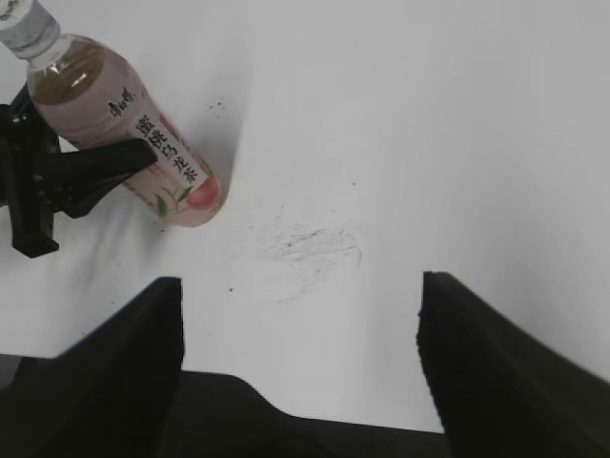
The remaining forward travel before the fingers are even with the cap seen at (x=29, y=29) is 0.172 metres.
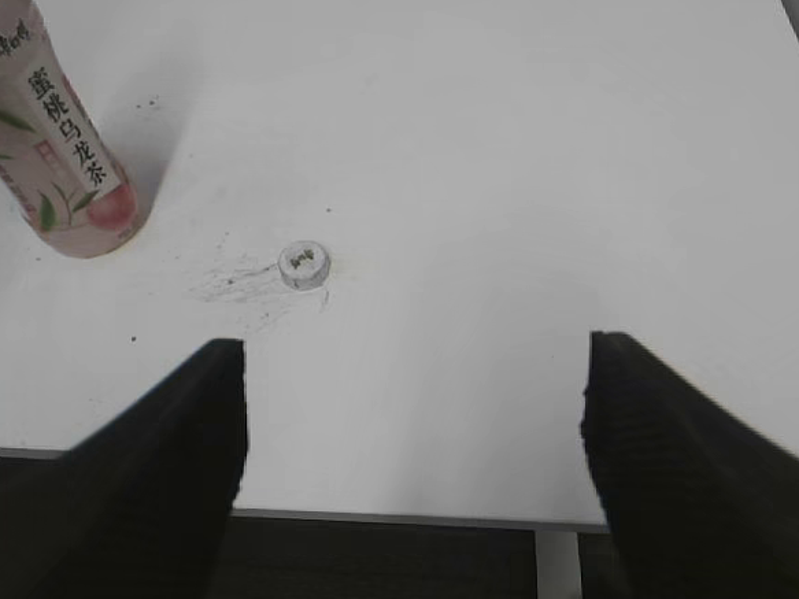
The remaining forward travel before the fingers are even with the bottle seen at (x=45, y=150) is 0.249 metres.
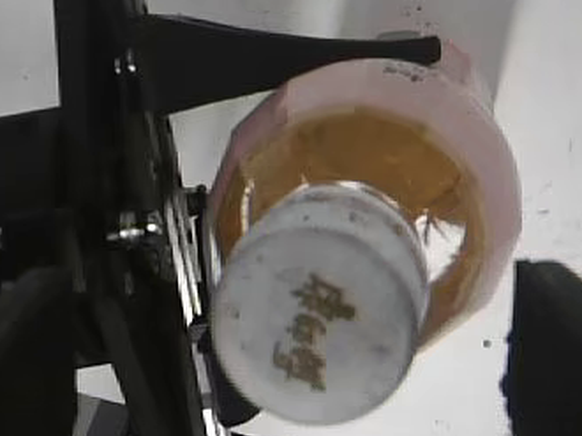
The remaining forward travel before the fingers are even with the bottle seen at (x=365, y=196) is 0.015 metres.
